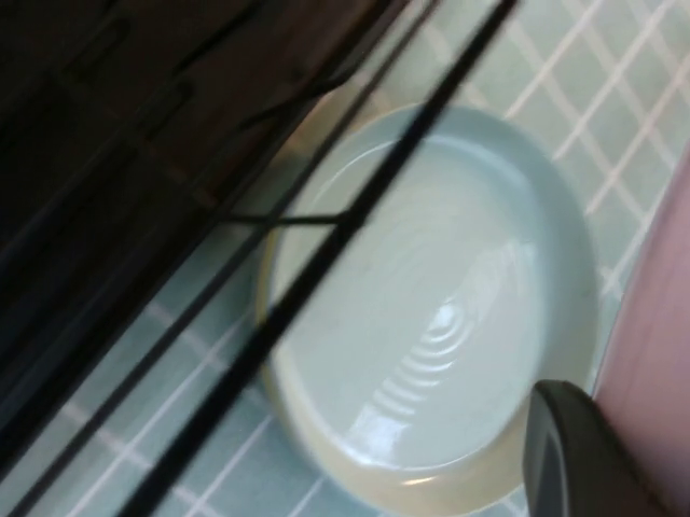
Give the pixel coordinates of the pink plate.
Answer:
[658, 324]

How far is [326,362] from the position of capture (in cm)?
27.8

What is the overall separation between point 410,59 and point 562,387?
239 mm

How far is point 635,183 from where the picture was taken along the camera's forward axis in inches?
16.14

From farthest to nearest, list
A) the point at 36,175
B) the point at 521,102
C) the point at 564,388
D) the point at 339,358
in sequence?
the point at 521,102 → the point at 339,358 → the point at 36,175 → the point at 564,388

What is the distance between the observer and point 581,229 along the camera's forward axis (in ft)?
1.095

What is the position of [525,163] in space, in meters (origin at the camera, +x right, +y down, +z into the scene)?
(0.087, -0.050, 0.322)

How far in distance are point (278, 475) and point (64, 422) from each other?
0.300ft

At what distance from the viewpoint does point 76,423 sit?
24.9 cm

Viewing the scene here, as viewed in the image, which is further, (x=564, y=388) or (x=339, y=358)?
(x=339, y=358)

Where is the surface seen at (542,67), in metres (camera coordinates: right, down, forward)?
(0.109, -0.111, 0.370)

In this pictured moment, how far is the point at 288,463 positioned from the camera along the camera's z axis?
288mm

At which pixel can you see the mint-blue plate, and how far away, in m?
(431, 303), 0.309 m

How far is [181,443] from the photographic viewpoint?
26.6cm

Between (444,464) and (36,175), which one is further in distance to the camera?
(444,464)

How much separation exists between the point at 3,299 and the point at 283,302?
10.0cm

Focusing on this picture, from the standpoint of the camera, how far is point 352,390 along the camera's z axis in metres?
0.285

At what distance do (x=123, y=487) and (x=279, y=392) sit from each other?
6.9cm

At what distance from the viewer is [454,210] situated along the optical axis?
0.315m
